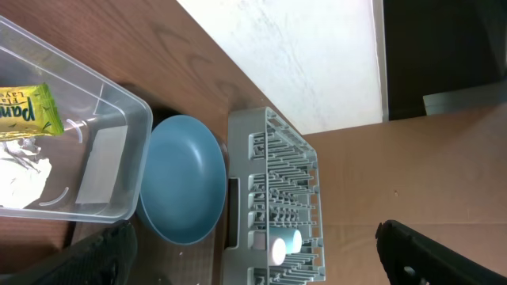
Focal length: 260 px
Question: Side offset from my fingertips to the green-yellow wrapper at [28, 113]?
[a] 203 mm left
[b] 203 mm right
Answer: [a] 203 mm left

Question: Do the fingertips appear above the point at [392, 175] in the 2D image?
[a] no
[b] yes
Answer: [a] no

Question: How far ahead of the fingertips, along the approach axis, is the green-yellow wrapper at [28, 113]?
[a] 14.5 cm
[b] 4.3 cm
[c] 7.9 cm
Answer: [a] 14.5 cm

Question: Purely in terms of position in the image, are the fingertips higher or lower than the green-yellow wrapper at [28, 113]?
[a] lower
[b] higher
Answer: [a] lower

